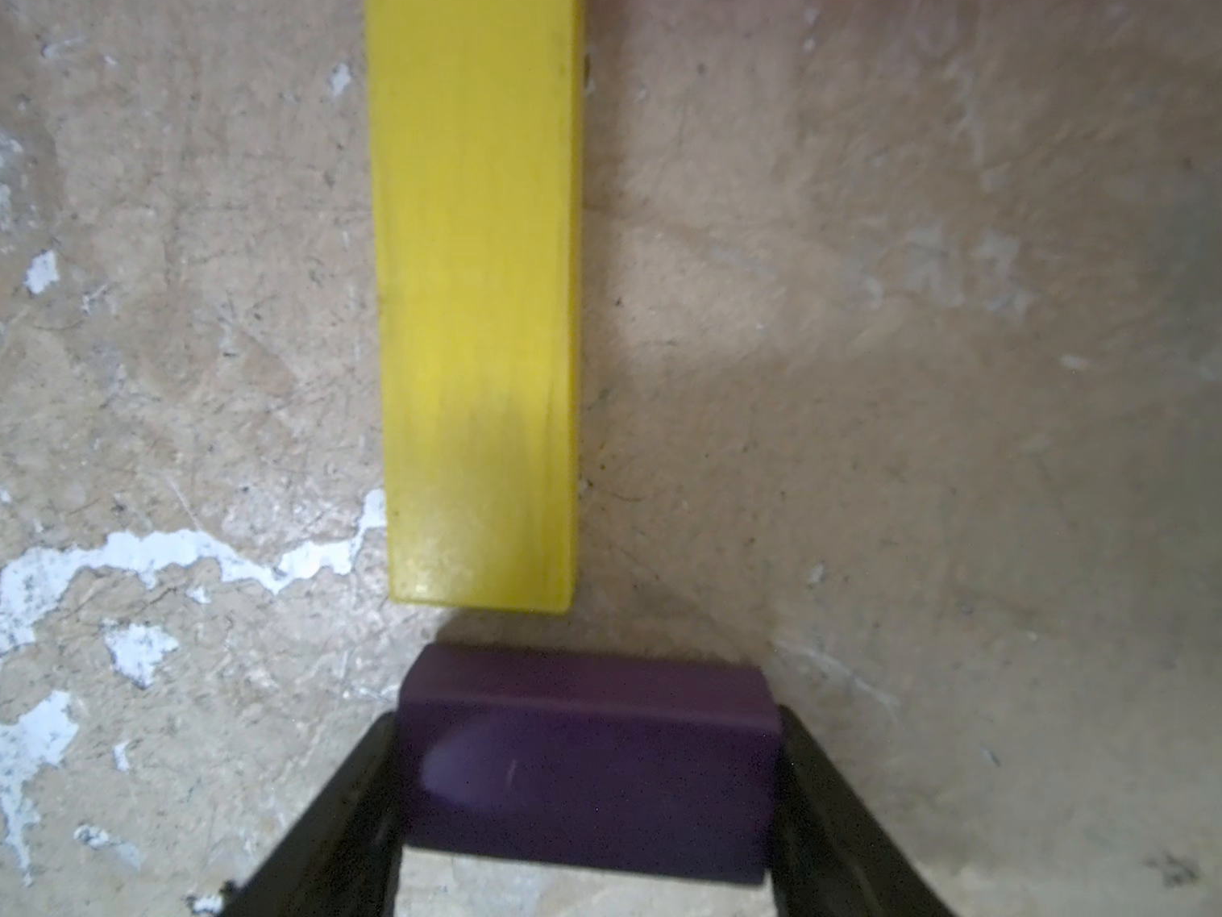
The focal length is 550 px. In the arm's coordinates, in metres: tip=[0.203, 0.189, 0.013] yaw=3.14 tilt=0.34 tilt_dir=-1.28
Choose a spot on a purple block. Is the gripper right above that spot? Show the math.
Purple block: pixel (589, 754)
Spot straight below the gripper: (579, 742)
Offset right in the image ≈ 0.002 m
Offset up in the image ≈ 0.006 m (measured in the arm's xy plane; from this camera angle, the point appears below the landing spot)
Image right, in the arm's axes = (cos(yaw), sin(yaw)) = (cos(3.14), sin(3.14)) = (-1.000, 0.002)
Image up, in the arm's axes = (-sin(yaw), cos(yaw)) = (-0.002, -1.000)
Move = offset right × image right + offset up × image up = 0.002 × (-1.000, 0.002) + 0.006 × (-0.002, -1.000) = (-0.002, -0.006) m
Target = tip + move = (0.203, 0.189) + (-0.002, -0.006) = (0.201, 0.183) m
Distance to move = √((-0.002)² + (-0.006)²) = 0.006 m
Lined up (within 0.02 m)? 0.006 < 0.02, so yes
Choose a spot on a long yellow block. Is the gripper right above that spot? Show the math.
Long yellow block: pixel (476, 285)
Spot straight below the gripper: (579, 742)
Offset right in the image ≈ -0.014 m
Offset up in the image ≈ 0.072 m
Image right, in the arm's axes = (cos(yaw), sin(yaw)) = (cos(3.14), sin(3.14)) = (-1.000, 0.002)
Image up, in the arm's axes = (-sin(yaw), cos(yaw)) = (-0.002, -1.000)
Move = offset right × image right + offset up × image up = -0.014 × (-1.000, 0.002) + 0.072 × (-0.002, -1.000) = (0.014, -0.072) m
Target = tip + move = (0.203, 0.189) + (0.014, -0.072) = (0.217, 0.117) m
Distance to move = √(0.014² + (-0.072)²) = 0.073 m
Lined up (within 0.02 m)? 0.073 ≥ 0.02, so no
